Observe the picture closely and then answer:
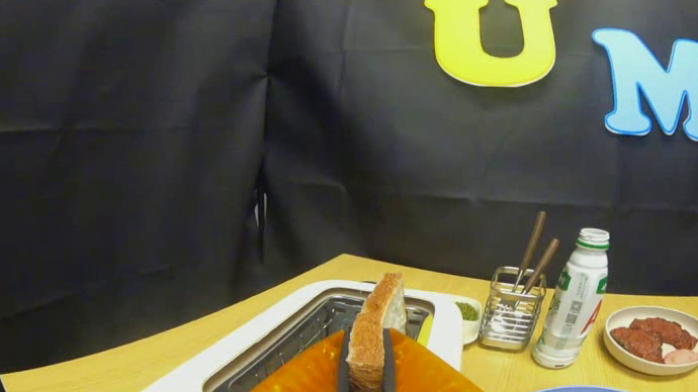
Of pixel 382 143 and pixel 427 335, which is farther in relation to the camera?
pixel 382 143

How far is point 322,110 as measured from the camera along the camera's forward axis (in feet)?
2.677

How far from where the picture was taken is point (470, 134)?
25.77 inches

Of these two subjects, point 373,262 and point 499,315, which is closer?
point 499,315

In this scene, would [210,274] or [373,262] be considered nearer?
[373,262]

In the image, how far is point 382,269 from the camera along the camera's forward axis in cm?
68.1

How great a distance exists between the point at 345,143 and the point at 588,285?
63.1cm

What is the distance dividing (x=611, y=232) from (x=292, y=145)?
2.665 feet

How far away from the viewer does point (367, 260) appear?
0.742 metres

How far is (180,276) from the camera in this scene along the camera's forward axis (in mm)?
749

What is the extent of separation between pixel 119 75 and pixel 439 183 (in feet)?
2.528

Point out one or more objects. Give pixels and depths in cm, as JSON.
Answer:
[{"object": "white bottle", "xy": [572, 299], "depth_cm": 29.0}]

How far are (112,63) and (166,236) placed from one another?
1.616 feet

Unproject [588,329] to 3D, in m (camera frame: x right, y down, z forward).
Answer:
(0.283, 0.182, 0.285)

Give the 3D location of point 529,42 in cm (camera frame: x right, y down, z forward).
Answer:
(39.8, -39.9, 58.5)

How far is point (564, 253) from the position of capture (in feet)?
1.867

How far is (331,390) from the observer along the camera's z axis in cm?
8.8

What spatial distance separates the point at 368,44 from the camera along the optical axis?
0.749 meters
